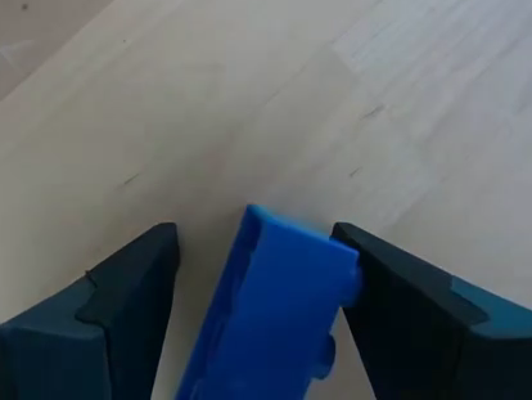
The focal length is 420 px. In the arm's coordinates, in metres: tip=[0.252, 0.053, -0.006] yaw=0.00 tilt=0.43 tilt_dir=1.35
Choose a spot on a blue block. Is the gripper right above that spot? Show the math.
Blue block: pixel (276, 297)
Where the gripper would land: (247, 243)
Error right in the image ≈ -0.001 m
Error up in the image ≈ -0.007 m
Image right, in the arm's axes = (cos(yaw), sin(yaw)) = (cos(0.00), sin(0.00)) = (1.000, 0.000)
Image up, in the arm's axes = (-sin(yaw), cos(yaw)) = (0.000, 1.000)
Move = error right · image right + error up · image up = -0.001 · (1.000, 0.000) + (-0.007) · (0.000, 1.000) = (-0.001, -0.007) m
Goal = tip + move = (0.252, 0.053) + (-0.001, -0.007) = (0.251, 0.046) m
Distance to move = √((-0.001)² + (-0.007)²) = 0.007 m
Lined up (within 0.02 m)? 0.007 < 0.02, so yes
